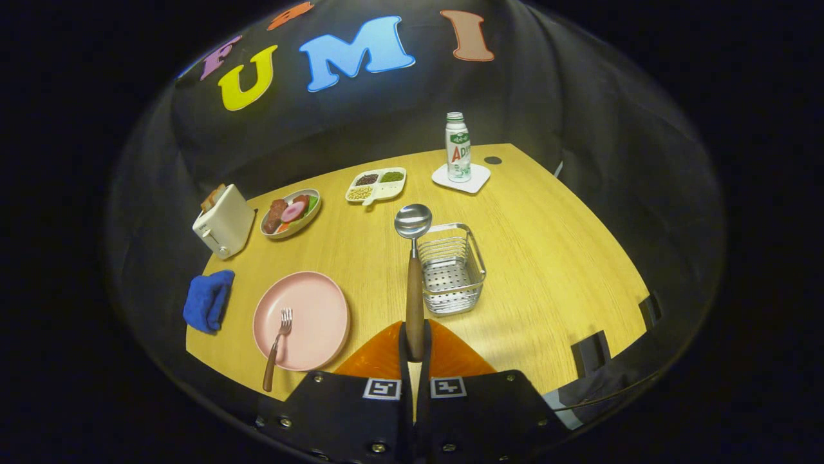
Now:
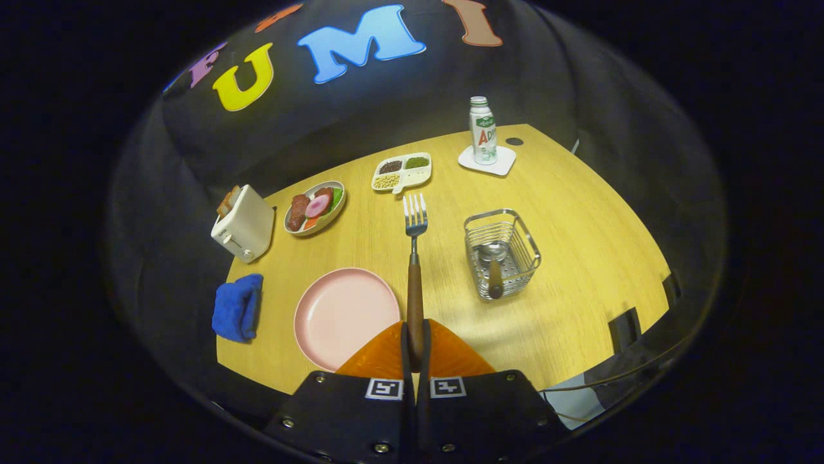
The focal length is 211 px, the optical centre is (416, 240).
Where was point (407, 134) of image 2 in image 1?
[388, 148]
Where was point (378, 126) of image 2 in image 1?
[361, 138]
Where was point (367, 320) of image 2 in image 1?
[318, 323]
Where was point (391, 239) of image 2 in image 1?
[355, 248]
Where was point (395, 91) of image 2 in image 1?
[382, 104]
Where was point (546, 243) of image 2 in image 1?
[508, 263]
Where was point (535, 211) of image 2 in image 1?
[500, 228]
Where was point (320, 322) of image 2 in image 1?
[277, 320]
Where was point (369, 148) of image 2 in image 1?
[350, 160]
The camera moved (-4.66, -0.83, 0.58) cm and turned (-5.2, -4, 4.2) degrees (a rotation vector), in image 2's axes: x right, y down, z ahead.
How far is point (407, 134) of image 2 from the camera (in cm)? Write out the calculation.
Same point in image 1: (388, 148)
Lens distortion: too large to triangulate
Estimated depth ≈ 61.7 cm
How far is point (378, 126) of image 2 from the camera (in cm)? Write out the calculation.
Same point in image 1: (361, 138)
Lens distortion: too large to triangulate
Estimated depth ≈ 58.3 cm
